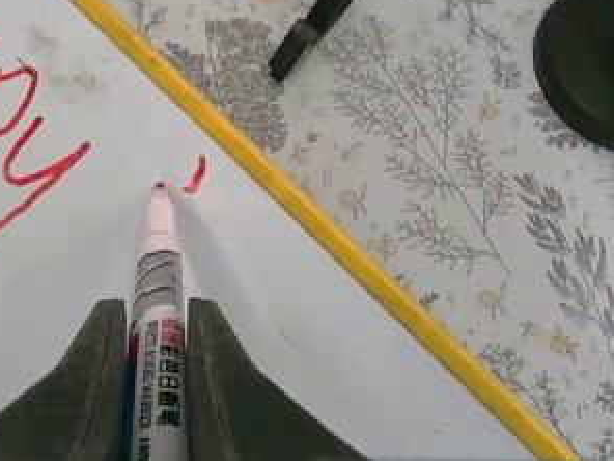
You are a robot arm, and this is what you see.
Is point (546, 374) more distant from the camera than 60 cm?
No.
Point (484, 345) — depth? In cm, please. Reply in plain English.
The range from the camera to point (484, 345) is 44.1 cm.
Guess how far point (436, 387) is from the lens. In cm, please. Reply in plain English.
Point (436, 387) appears at a camera distance of 19.9 cm.
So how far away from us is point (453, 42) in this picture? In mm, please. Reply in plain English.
From the lens, point (453, 42) is about 492 mm away.
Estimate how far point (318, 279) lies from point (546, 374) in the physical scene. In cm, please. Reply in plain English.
From point (546, 374) to point (318, 279) it is 27.2 cm.
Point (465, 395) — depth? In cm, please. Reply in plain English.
Along the camera's viewing axis, point (465, 395) is 19.8 cm out.
